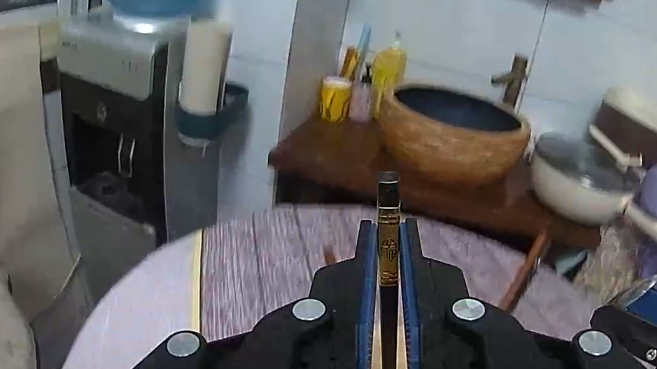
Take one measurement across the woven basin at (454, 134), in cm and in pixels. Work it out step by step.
True size ~ 35.5 cm
Opposite edges: (377, 116), (521, 159)
Size in the image = sqrt((521 - 377)**2 + (159 - 116)**2) = 150 px
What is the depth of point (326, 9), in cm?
104.2
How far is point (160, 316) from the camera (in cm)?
40.7
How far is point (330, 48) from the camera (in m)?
1.166
